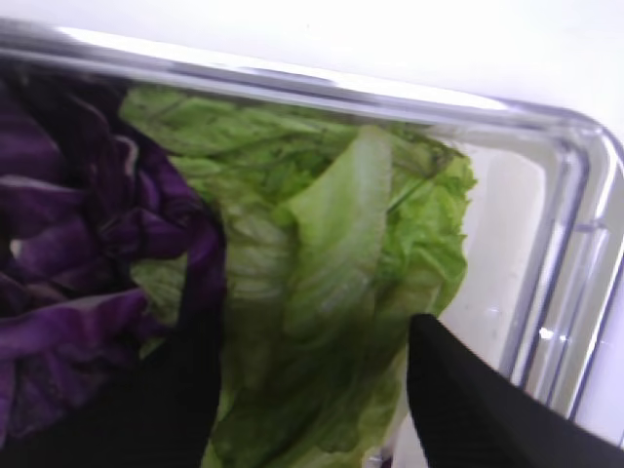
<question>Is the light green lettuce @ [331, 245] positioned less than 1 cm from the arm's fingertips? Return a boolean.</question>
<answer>false</answer>
